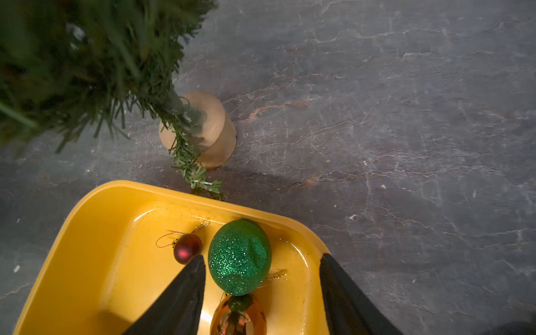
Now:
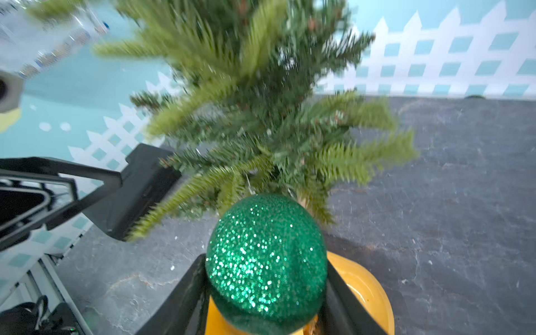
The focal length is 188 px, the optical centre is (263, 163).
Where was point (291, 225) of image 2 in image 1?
moved
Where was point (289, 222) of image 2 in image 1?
moved
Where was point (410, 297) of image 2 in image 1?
[359, 235]
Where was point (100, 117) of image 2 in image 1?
out of view
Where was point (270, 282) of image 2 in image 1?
moved
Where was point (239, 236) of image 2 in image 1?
moved
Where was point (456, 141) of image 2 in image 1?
[419, 20]
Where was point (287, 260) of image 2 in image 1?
moved
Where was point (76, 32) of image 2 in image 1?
out of view
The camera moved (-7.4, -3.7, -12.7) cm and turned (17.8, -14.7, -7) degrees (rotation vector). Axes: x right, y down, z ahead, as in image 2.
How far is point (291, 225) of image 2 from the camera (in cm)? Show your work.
Same point in image 1: it moved, so can't triangulate
Depth by eye ≈ 7.7 cm
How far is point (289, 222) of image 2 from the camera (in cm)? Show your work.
Same point in image 1: it moved, so can't triangulate
Depth by eye ≈ 7.8 cm
